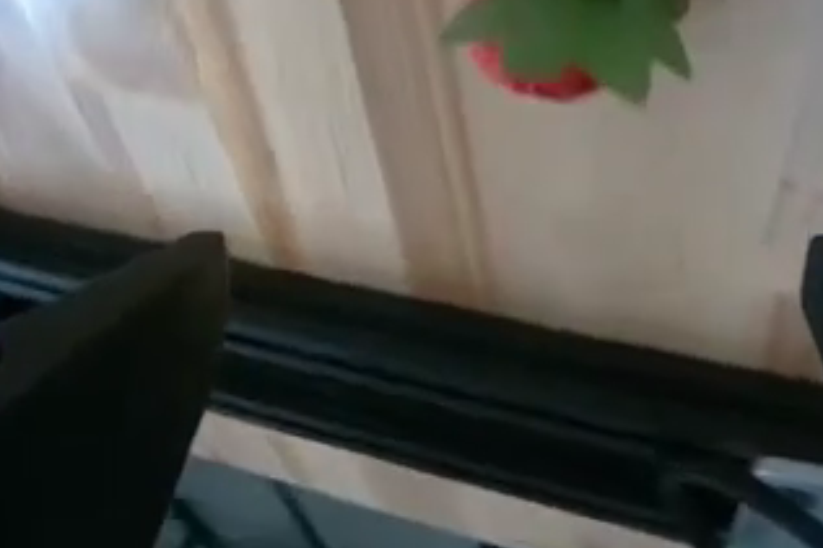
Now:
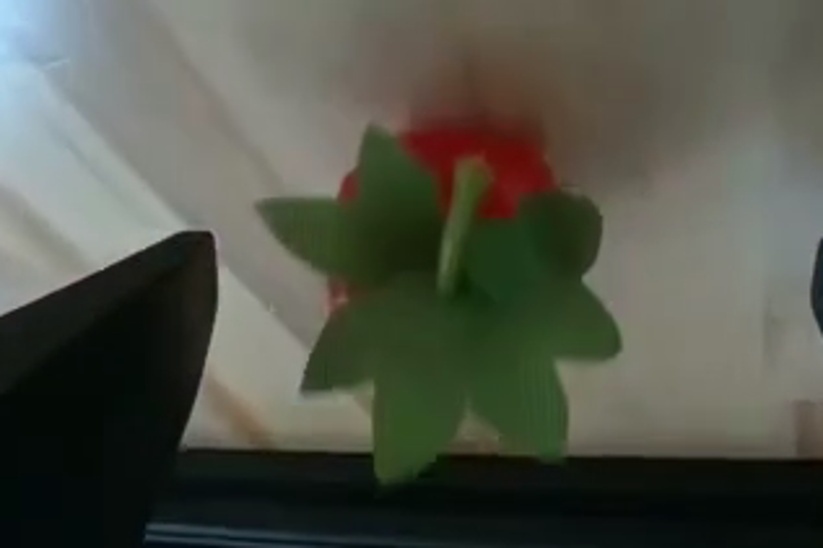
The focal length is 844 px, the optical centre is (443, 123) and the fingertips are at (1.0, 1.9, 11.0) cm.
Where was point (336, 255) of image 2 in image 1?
out of view
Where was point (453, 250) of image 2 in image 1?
out of view
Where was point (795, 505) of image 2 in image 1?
[751, 402]
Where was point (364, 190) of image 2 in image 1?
out of view
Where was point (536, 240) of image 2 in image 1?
out of view
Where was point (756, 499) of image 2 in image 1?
[714, 394]
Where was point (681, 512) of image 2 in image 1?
[643, 392]
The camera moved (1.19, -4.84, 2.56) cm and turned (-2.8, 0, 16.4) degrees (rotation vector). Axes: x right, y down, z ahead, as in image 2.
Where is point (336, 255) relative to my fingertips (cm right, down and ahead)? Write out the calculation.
Same point in image 1: out of view, so can't triangulate
Estimated depth ≈ 9.8 cm
Right of the camera = (x - centre x) · depth / focal length = (336 - 443) · 9.8 / 844 = -1.2 cm
Down from the camera = (y - centre y) · depth / focal length = (255 - 123) · 9.8 / 844 = 1.5 cm
Offset = (right, down, depth) - fingertips = (-1.2, 1.5, 9.8) - (1.0, 1.9, 11.0) = (-2.2, -0.4, -1.2) cm
Would closing now pinch that exact spot? maybe
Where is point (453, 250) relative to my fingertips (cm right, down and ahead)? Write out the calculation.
Same point in image 1: out of view, so can't triangulate
Estimated depth ≈ 9.4 cm
Right of the camera = (x - centre x) · depth / focal length = (453 - 443) · 9.4 / 844 = 0.1 cm
Down from the camera = (y - centre y) · depth / focal length = (250 - 123) · 9.4 / 844 = 1.4 cm
Offset = (right, down, depth) - fingertips = (0.1, 1.4, 9.4) - (1.0, 1.9, 11.0) = (-0.9, -0.5, -1.6) cm
Would closing now pinch that exact spot? yes
